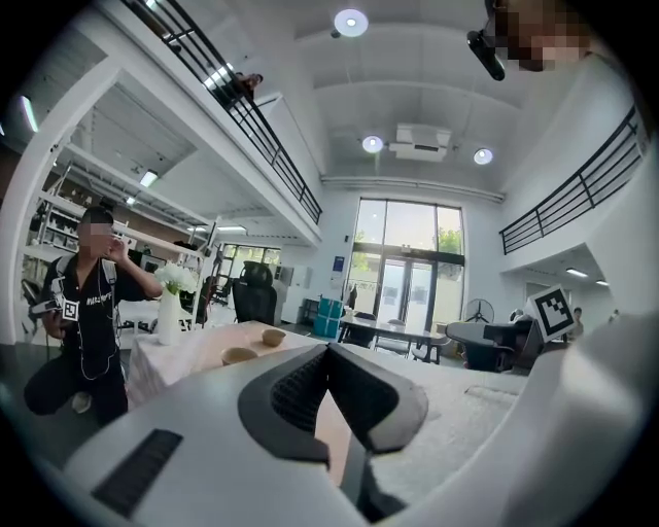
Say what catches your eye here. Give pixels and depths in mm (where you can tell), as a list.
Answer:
- bowls (239, 356): 430 mm
- point (330, 350)

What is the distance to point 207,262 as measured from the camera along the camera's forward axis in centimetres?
169.0

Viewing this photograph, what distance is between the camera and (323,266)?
15.317 feet

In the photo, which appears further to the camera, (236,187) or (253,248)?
(253,248)

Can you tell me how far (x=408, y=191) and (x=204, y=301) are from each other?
594.8 centimetres

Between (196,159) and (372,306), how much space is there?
16.865ft

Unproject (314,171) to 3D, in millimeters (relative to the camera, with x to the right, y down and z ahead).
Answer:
(-382, -2997, 4508)

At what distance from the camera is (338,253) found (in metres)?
4.668

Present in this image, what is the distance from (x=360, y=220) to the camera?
5002 mm

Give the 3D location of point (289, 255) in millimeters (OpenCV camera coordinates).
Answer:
(-1196, -322, 4995)

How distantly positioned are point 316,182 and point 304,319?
430.2cm

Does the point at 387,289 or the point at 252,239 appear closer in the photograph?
the point at 387,289

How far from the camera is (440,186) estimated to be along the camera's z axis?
389.6cm

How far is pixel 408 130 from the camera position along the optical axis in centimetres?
293.5

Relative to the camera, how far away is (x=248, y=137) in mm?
1949

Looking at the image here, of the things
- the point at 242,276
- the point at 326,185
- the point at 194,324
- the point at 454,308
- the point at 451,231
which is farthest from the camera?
the point at 326,185

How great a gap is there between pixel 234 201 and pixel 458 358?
645.2 centimetres

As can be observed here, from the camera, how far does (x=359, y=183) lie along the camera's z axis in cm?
473.5
